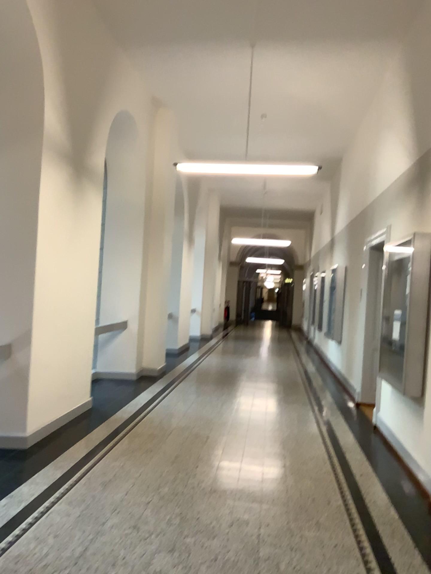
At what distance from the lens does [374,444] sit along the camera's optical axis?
16.1 ft

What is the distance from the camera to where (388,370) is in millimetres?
4871

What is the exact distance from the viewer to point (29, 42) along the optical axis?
4.25 m

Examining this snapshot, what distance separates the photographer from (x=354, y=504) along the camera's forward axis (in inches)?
142

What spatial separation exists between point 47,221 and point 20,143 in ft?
2.43

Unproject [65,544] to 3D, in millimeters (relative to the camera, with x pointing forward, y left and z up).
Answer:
(2822, 890, -1528)

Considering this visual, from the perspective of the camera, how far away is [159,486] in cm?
370

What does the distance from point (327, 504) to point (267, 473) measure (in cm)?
66

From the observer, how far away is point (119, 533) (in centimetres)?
298

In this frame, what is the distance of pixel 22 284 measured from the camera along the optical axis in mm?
4414

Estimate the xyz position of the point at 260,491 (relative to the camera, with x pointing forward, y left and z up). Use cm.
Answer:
(373, -34, -160)

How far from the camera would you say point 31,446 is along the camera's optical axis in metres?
4.51

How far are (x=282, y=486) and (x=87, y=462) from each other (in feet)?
5.42

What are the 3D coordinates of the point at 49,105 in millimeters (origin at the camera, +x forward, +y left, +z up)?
(4492, 1564, 1687)

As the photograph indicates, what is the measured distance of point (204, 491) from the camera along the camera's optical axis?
367 cm

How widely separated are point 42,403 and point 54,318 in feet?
2.75
